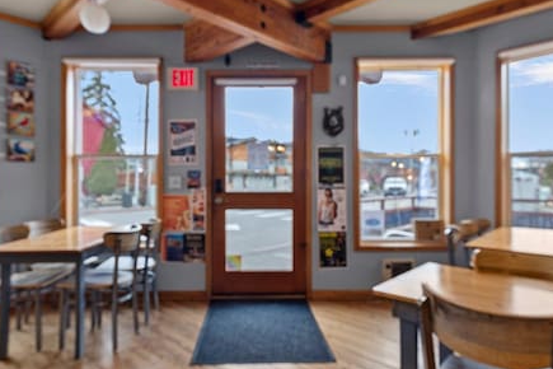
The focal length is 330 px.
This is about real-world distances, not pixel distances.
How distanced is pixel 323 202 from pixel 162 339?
188cm

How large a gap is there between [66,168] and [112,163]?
1.44 ft

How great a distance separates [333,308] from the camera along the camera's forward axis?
10.4 feet

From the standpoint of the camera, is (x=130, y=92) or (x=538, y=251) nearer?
(x=538, y=251)

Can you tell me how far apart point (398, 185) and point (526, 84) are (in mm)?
1436

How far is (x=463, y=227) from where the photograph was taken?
9.06 ft

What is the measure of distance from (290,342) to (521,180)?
103 inches

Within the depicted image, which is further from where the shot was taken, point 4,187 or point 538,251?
point 4,187

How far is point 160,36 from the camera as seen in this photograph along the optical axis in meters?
3.22

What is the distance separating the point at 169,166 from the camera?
10.7 feet

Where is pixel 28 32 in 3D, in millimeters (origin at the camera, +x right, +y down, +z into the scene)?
(-2408, -1471, 3024)

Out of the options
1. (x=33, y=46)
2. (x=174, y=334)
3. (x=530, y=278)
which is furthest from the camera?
(x=33, y=46)

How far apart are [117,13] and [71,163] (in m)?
1.53

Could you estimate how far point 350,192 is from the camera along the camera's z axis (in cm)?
341

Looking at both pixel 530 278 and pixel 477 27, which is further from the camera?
pixel 477 27

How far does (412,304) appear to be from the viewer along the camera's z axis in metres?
1.25

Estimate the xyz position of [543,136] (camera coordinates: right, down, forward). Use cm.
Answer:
(237, -43, 315)

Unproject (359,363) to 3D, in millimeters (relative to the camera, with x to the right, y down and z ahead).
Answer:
(528, 1165, 2252)

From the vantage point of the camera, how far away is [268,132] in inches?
135

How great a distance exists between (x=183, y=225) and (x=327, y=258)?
4.84ft

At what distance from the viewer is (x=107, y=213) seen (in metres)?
3.32

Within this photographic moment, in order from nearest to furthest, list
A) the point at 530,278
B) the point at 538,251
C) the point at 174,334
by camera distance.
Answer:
the point at 530,278
the point at 538,251
the point at 174,334

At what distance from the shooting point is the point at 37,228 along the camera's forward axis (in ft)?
9.17
